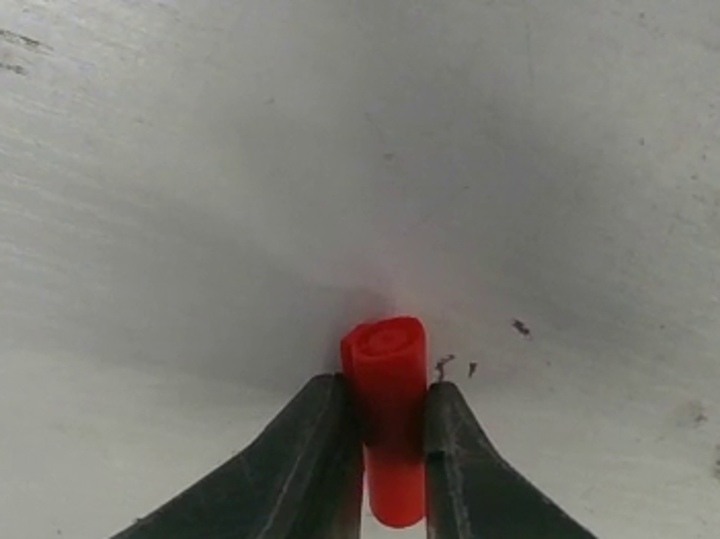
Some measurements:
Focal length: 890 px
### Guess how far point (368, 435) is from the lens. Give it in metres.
0.145 metres

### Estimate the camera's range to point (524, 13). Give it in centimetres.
11.7 centimetres

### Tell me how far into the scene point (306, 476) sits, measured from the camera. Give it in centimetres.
9.8 centimetres

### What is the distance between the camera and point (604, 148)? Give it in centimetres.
12.8 centimetres

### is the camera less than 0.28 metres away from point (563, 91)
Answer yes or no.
Yes

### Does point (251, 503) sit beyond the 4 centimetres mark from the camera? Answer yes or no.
Yes

